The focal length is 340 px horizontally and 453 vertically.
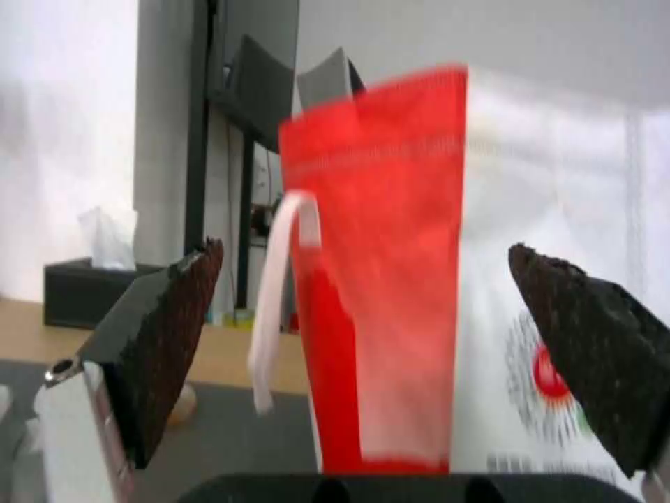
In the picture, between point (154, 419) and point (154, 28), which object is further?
point (154, 28)

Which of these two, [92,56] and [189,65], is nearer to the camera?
[92,56]

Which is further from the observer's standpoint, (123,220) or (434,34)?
(434,34)

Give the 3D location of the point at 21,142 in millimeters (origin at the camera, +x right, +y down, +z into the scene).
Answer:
(-769, -201, 817)

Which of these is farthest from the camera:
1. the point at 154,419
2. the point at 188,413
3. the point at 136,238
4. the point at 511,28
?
the point at 511,28

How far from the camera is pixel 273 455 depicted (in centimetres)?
43.2

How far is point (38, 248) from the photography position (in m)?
0.830

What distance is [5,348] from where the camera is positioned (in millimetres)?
599

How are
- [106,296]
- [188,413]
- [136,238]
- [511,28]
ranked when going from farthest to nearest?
[511,28] → [136,238] → [106,296] → [188,413]

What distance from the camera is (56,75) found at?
80.9 cm

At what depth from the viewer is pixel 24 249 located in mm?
830

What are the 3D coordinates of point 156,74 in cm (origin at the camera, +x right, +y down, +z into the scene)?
(-47.3, -34.9, 88.0)

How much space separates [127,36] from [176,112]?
204 millimetres

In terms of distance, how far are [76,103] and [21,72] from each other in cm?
14.0

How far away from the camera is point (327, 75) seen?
0.772 feet

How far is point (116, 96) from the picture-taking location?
81.1 cm

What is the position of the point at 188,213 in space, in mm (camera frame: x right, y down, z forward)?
(-415, -81, 945)

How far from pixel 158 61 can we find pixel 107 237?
14.88 inches

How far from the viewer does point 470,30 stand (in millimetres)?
2638

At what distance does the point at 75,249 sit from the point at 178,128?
365 mm

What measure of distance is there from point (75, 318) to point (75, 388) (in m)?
0.816

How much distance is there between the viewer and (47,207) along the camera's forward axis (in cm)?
82.4

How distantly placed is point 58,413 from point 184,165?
110.2 cm
